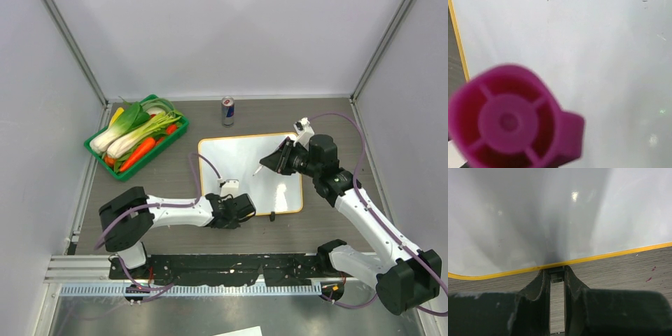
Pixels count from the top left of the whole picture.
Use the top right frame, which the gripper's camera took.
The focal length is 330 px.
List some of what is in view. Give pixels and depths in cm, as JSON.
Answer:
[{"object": "marker", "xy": [505, 123], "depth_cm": 6.5}]

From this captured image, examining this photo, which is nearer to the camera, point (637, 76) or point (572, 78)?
point (637, 76)

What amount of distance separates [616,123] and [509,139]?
179 millimetres

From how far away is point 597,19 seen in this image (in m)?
0.215

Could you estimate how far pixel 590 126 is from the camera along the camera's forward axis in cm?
25.4

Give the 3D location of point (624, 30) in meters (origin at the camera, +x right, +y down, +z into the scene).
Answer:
(0.037, -0.031, 0.205)

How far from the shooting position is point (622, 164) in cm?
24.7

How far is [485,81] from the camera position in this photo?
0.217 ft

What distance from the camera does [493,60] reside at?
1.003 ft

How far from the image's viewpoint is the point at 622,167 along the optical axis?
24.8 centimetres

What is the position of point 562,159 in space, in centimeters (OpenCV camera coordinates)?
(0.0, 1.6, 7.0)

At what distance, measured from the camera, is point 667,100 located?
20.4 centimetres

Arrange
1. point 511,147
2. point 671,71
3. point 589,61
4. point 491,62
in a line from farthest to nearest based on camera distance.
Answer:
point 491,62
point 589,61
point 671,71
point 511,147

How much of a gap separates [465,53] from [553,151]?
0.290 m

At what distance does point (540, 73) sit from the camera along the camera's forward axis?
0.883 ft

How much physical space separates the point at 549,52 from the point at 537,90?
0.188 metres

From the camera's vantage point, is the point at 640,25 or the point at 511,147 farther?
the point at 640,25

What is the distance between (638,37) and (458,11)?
186 millimetres
